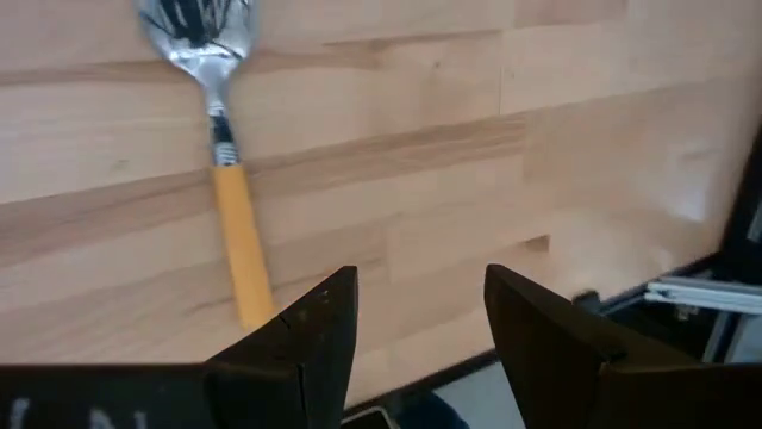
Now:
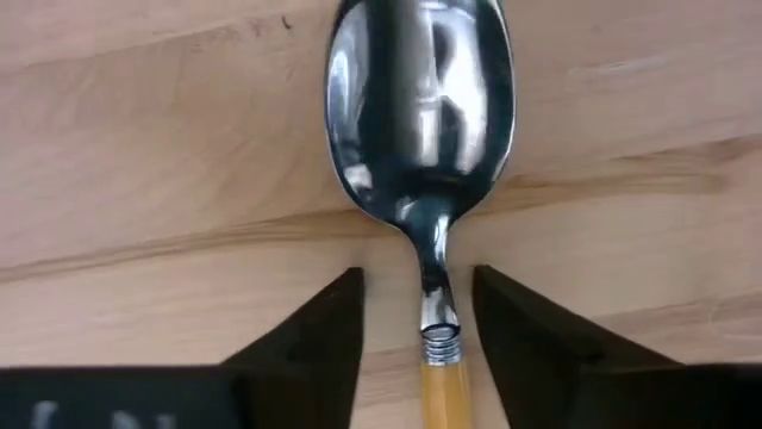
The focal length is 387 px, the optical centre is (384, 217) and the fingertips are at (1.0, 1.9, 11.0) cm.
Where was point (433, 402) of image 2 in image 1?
[222, 197]
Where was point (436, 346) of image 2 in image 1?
[223, 152]
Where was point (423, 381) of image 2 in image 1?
[213, 182]
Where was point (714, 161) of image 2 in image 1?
[373, 51]
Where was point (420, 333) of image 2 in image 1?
[209, 143]
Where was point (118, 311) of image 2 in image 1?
out of view
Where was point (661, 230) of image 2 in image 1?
[351, 90]
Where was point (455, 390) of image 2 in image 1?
[237, 187]
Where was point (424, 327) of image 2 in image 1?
[213, 143]
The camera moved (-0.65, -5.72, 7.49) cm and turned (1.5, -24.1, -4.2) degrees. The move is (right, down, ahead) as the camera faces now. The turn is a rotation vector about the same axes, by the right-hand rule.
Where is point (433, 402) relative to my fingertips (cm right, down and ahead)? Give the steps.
Same point in image 1: (222, 197)
Lens distortion: small
Without the rotation = (222, 197) rotated by (-1.5, 24.1, 4.2) degrees = (395, 203)
Shift in y = 203 - 402 = -199 px
Pixels from centre = 203 - 217 = -14 px
Depth = (focal length × move down - pixels from centre × move ahead) / shift = (387 × (-5.72) - (-14) × 7.49) / (-199) = (-2213.64 - (-104.86)) / (-199) = -2108.78 / (-199) = 10.6 cm
Right of the camera = (x - centre x) × depth / focal length = (433 - 384) × 10.6 / 387 = 1.3 cm
Down from the camera = (y - centre y) × depth / focal length = (402 - 217) × 10.6 / 387 = 5.1 cm
From the fingertips = (right, down, depth) - fingertips = (1.3, 5.1, 10.6) - (1.0, 1.9, 11.0) = (0.3, 3.2, -0.4) cm
Is that point where the fingertips would close? no
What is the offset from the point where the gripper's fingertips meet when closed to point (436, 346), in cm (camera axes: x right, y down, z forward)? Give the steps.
Same point in image 1: (223, 152)
Lens distortion: small
Without the rotation = (223, 152) rotated by (-1.5, 24.1, 4.2) degrees = (399, 162)
Shift in y = 162 - 346 = -184 px
Pixels from centre = 162 - 217 = -55 px
Depth = (focal length × move down - pixels from centre × move ahead) / shift = (387 × (-5.72) - (-55) × 7.49) / (-184) = (-2213.64 - (-411.95)) / (-184) = -1801.69 / (-184) = 9.8 cm
Right of the camera = (x - centre x) × depth / focal length = (436 - 384) × 9.8 / 387 = 1.3 cm
Down from the camera = (y - centre y) × depth / focal length = (346 - 217) × 9.8 / 387 = 3.3 cm
From the fingertips = (right, down, depth) - fingertips = (1.3, 3.3, 9.8) - (1.0, 1.9, 11.0) = (0.3, 1.4, -1.2) cm
Is that point where the fingertips would close? yes
